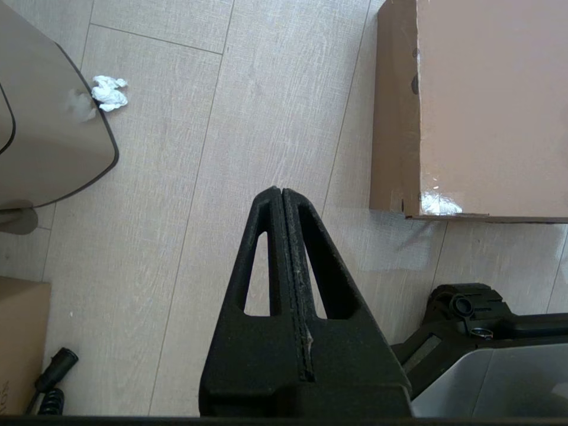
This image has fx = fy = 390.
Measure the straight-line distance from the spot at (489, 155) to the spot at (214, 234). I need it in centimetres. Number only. 40.9
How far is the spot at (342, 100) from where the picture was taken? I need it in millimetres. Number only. 644
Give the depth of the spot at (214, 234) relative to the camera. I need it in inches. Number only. 25.2
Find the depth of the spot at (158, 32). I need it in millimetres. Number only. 595
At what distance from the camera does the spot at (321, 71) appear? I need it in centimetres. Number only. 63.5
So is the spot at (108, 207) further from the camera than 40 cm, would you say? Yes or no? Yes
